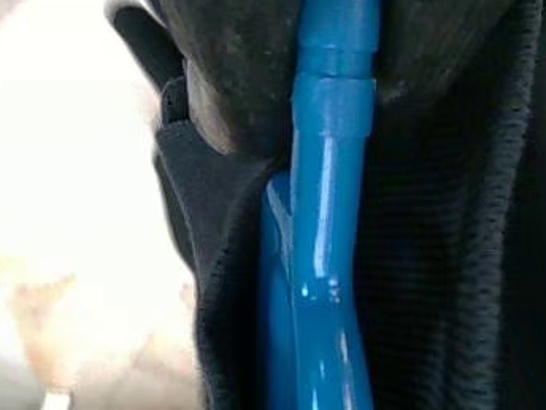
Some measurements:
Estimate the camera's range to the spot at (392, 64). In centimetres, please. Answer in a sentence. From the lens, the spot at (392, 64) is about 6.5 centimetres away.
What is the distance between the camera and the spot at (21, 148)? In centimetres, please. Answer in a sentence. Looking through the camera, the spot at (21, 148) is about 86.5 centimetres away.
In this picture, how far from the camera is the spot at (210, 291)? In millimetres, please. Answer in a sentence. The spot at (210, 291) appears at a camera distance of 87 millimetres.
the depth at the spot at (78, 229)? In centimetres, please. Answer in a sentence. In camera coordinates, the spot at (78, 229) has a depth of 95.0 centimetres.
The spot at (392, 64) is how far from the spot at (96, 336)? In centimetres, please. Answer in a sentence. As the crow flies, the spot at (96, 336) to the spot at (392, 64) is 109.0 centimetres.
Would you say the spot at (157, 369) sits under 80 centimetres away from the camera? No.
